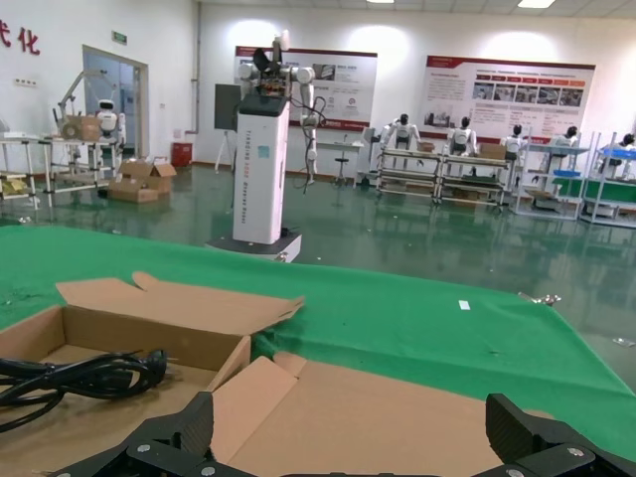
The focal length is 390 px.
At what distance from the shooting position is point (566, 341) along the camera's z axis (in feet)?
1.943

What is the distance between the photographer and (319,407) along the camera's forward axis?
39.8 centimetres

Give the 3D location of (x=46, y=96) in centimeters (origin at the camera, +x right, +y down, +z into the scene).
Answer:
(-339.4, -178.5, 476.8)

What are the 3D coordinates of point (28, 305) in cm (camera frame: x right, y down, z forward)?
(-43.2, 9.6, 57.0)

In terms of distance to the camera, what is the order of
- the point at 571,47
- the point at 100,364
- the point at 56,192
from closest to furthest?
the point at 100,364
the point at 56,192
the point at 571,47

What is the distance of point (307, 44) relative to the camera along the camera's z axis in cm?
632.3

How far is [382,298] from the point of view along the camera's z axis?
69.9 centimetres

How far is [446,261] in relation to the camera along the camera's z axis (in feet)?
11.335

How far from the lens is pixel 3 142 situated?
3.840m

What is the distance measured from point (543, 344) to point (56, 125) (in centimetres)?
593.1

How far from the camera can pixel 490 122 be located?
20.046ft

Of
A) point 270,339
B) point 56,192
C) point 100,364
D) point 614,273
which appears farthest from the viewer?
point 56,192

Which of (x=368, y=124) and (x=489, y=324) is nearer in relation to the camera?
(x=489, y=324)

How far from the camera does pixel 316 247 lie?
11.584 ft

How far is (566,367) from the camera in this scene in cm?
52.4

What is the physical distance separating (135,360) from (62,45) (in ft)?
19.539

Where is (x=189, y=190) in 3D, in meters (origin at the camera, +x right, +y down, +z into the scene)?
(-1.808, -0.699, 5.375)

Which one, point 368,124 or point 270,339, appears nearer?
point 270,339

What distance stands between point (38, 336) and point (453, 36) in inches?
269.46

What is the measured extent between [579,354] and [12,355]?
72.4cm

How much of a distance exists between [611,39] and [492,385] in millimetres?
7245

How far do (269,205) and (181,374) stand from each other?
2.186 m

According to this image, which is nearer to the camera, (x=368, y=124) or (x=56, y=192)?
(x=56, y=192)
